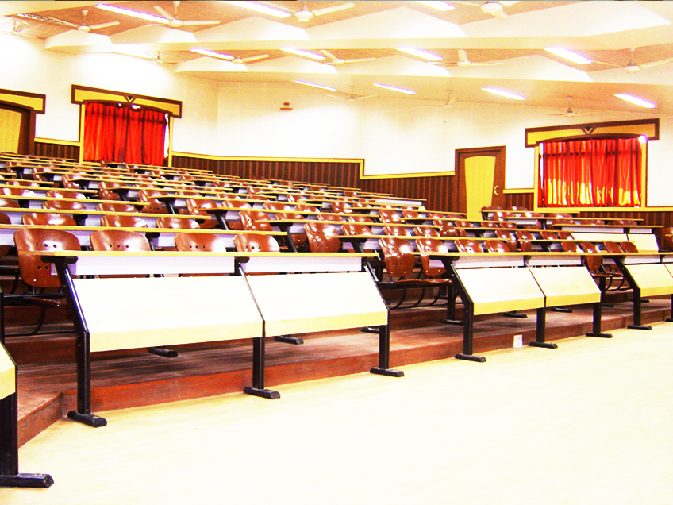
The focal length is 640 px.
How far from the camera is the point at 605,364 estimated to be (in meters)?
3.38

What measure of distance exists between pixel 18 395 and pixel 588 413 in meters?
2.02

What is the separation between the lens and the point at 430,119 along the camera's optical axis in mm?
11890

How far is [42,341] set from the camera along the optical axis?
2.58 metres

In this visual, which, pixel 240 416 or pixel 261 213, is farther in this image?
pixel 261 213

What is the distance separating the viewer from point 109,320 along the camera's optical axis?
2.10 metres

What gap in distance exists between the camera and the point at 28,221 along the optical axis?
10.3ft

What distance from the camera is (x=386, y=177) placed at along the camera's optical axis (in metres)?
12.4

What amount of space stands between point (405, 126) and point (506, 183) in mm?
2299

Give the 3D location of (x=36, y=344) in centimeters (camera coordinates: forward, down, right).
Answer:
(256, 37, -120)

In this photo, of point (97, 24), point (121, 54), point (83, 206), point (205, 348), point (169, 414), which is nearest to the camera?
point (169, 414)

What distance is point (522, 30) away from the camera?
6.76 m

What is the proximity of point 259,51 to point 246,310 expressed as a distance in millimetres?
8794

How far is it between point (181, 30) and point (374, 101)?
4293 mm

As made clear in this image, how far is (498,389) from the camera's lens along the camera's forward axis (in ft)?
8.98

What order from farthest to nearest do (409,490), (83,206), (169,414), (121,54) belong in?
1. (121,54)
2. (83,206)
3. (169,414)
4. (409,490)

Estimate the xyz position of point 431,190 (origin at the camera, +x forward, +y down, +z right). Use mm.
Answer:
(11936, -1149, 1773)

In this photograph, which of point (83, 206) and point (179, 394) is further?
point (83, 206)

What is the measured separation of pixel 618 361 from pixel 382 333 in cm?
142

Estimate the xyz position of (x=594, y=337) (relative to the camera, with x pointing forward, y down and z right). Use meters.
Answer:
(4.33, 0.57, 1.75)

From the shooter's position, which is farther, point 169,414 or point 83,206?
point 83,206

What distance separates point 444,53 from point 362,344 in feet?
20.4

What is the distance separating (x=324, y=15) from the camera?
25.1 feet
